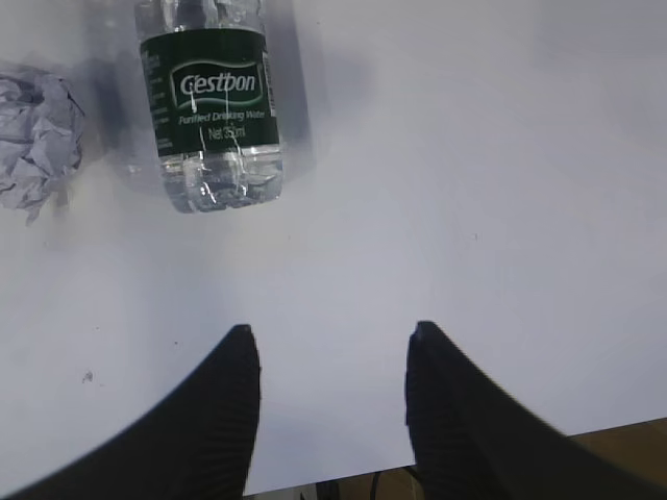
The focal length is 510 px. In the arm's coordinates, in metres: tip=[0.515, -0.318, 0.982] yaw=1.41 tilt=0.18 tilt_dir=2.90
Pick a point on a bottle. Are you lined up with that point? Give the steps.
Bottle: at (204, 57)
Spot straight below the gripper: (320, 196)
Offset right in the picture ~ -0.052 m
Offset up in the picture ~ 0.074 m
Picture right, in the arm's axes = (cos(yaw), sin(yaw)) = (cos(1.41), sin(1.41)) = (0.160, 0.987)
Picture up, in the arm's axes = (-sin(yaw), cos(yaw)) = (-0.987, 0.160)
Move = offset right * picture right + offset up * picture up = -0.052 * (0.160, 0.987) + 0.074 * (-0.987, 0.160) = (-0.081, -0.039) m
Target = tip + move = (0.515, -0.318) + (-0.081, -0.039) = (0.434, -0.357) m
Distance to move = sqrt((-0.081)**2 + (-0.039)**2) = 0.090 m
Lined up (within 0.02 m)? 0.090 >= 0.02, so no
